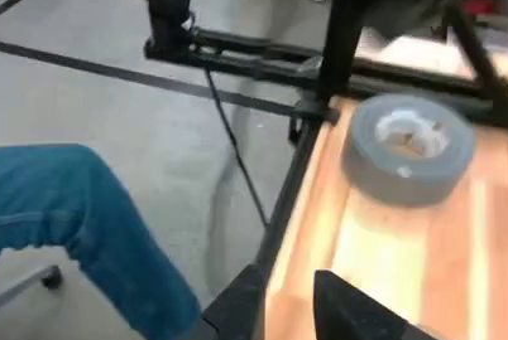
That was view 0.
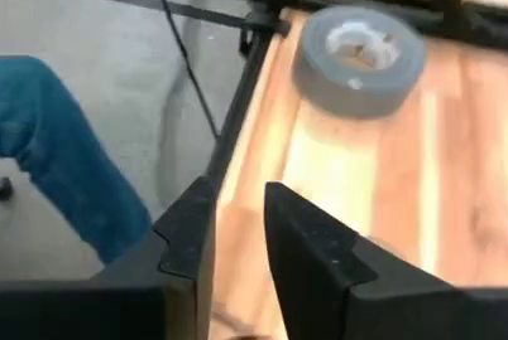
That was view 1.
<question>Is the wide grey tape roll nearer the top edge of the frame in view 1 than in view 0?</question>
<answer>yes</answer>
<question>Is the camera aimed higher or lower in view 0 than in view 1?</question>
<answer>higher</answer>
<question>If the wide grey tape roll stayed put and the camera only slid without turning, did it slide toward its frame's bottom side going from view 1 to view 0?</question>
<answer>no</answer>
